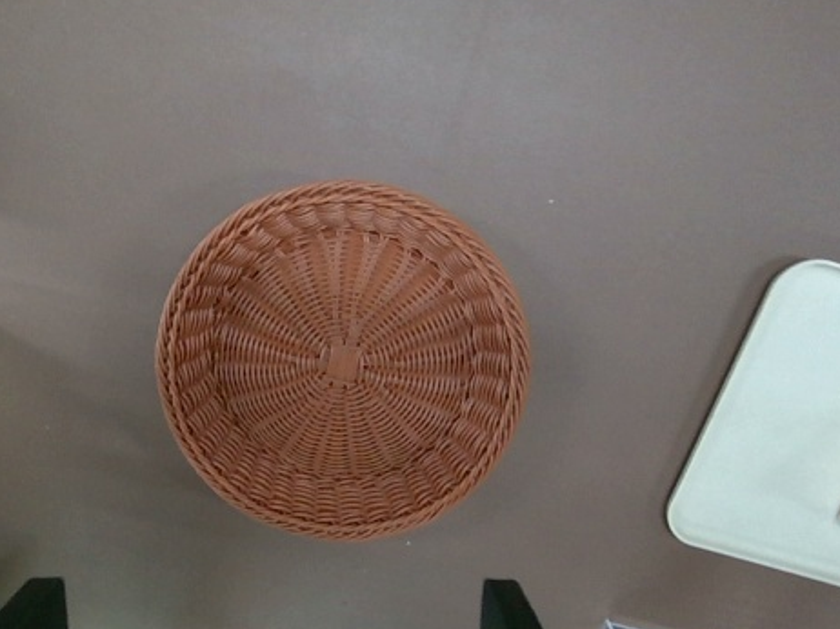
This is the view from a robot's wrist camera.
[request] What about the basket seen at <344, 360>, within 0.7m of the jaw tips? Write 1 for yes and 0 for no.
[reply] 1
